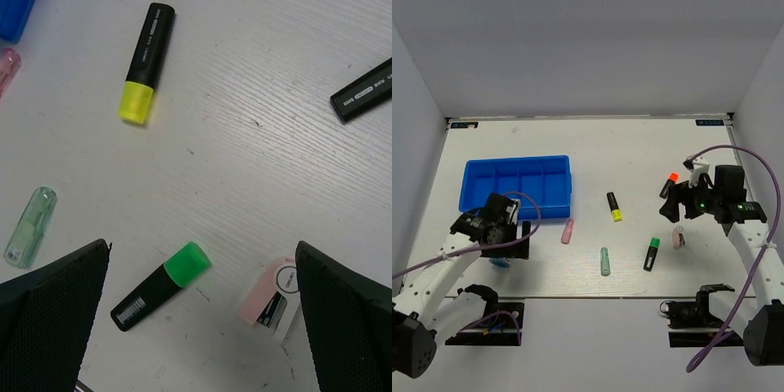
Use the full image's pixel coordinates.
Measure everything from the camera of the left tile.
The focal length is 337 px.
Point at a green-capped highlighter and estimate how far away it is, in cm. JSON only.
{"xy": [160, 285], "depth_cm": 28.9}
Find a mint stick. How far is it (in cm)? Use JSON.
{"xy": [30, 226], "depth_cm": 32.5}
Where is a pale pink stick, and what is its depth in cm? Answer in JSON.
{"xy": [270, 295], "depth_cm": 25.8}
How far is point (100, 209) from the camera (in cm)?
31.9
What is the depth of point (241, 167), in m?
0.286
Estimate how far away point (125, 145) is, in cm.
31.2
